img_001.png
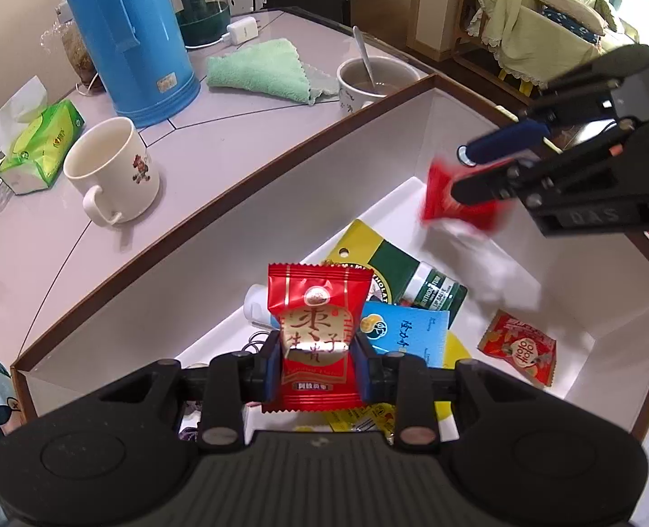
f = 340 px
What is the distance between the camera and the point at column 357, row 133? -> Maybe 19.9 centimeters.
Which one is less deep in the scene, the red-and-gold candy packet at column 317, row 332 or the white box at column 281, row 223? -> The red-and-gold candy packet.
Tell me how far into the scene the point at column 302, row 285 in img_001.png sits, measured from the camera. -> 15.6 centimeters or so.
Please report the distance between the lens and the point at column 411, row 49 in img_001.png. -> Its depth is about 186.1 centimeters.
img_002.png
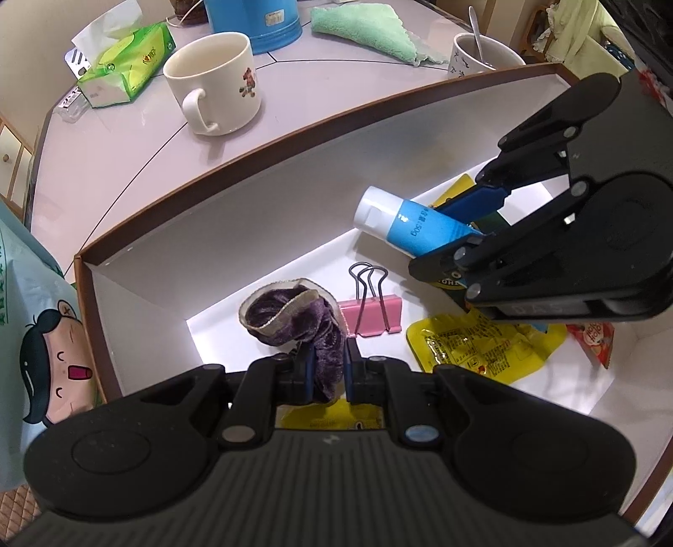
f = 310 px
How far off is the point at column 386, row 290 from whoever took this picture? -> Maybe 21.4 centimeters.
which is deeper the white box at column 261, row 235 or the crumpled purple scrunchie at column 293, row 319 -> Looks like the white box.
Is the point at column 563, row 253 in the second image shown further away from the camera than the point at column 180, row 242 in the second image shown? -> no
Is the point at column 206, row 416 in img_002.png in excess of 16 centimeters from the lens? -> no
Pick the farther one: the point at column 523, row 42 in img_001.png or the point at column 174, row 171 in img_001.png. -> I think the point at column 523, row 42 in img_001.png.
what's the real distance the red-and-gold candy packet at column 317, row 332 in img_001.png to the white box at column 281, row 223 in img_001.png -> approx 9.2 centimeters
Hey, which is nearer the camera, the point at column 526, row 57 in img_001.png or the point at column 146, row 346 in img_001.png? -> That would be the point at column 146, row 346 in img_001.png.
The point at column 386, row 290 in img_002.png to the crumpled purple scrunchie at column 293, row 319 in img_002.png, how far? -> Around 9.5 centimeters, point to point.
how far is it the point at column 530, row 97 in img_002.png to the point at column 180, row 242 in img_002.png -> 26.2 centimeters
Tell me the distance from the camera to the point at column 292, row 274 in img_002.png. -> The camera is 21.8 centimeters from the point at column 292, row 274 in img_002.png.
